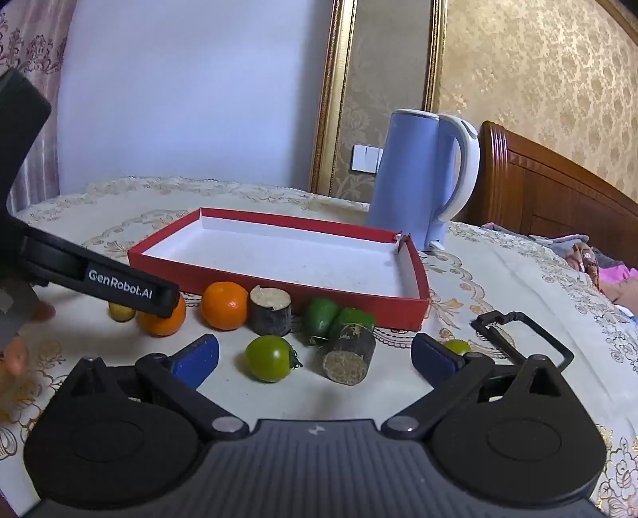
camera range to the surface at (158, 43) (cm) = 85.2
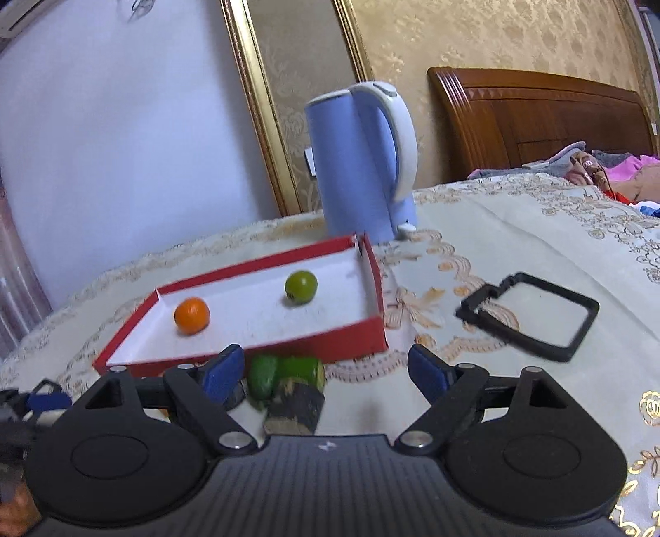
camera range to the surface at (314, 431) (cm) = 17.0
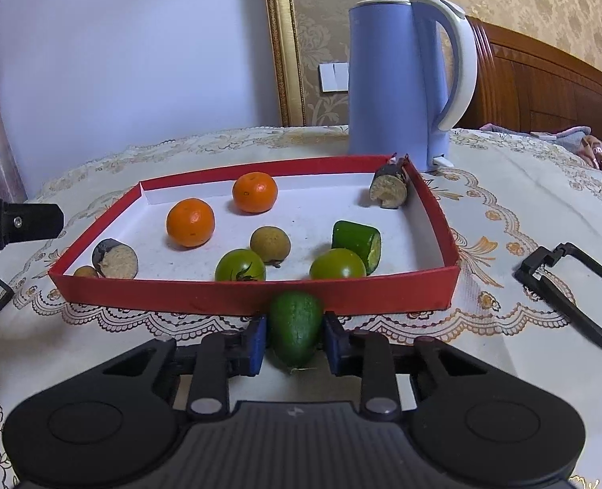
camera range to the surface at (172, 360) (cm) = 7.9
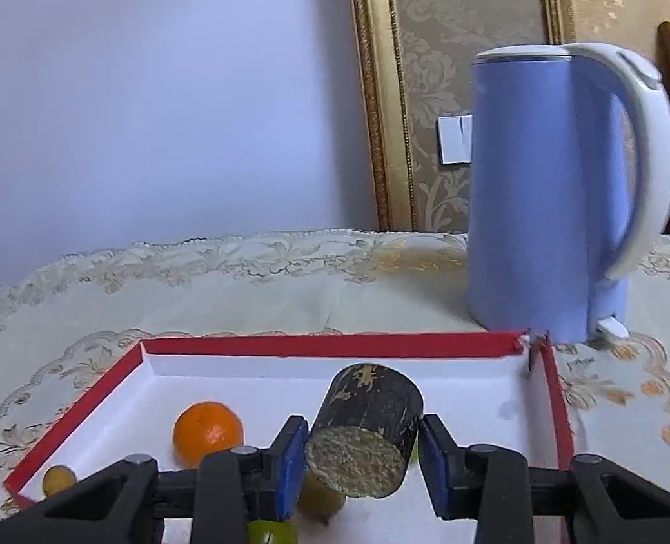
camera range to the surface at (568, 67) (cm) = 28.3
